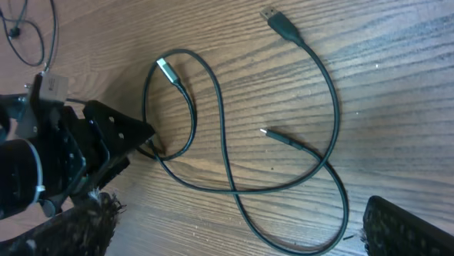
[request] Looking down from my wrist, is the small connector at pixel <165, 66> off to my left?
[reply] Yes
[request] Measure how far the small connector at pixel <165, 66> sits above or below the gripper's centerline in the wrist view. (in millimetres)
[reply] 2 mm up
[request] For this image, determine the depth of the small connector at pixel <165, 66>. (in millimetres)
[reply] 292 mm
